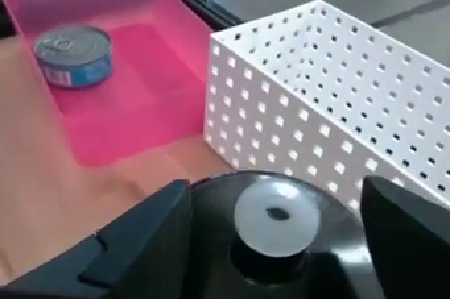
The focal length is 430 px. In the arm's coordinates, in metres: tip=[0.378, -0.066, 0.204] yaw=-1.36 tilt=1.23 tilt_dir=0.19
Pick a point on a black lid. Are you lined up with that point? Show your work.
Black lid: pixel (275, 229)
Spot straight below the gripper: (286, 201)
Error right in the image ≈ -0.003 m
Error up in the image ≈ -0.011 m
Image right, in the arm's axes = (cos(yaw), sin(yaw)) = (cos(-1.36), sin(-1.36)) = (0.209, -0.978)
Image up, in the arm's axes = (-sin(yaw), cos(yaw)) = (0.978, 0.209)
Move = error right * image right + error up * image up = -0.003 * (0.209, -0.978) + (-0.011) * (0.978, 0.209) = (-0.011, 0.001) m
Goal = tip + move = (0.378, -0.066) + (-0.011, 0.001) = (0.367, -0.065) m
Distance to move = sqrt((-0.011)^2 + 0.001^2) = 0.011 m
Lined up (within 0.02 m)? 0.011 < 0.02, so yes
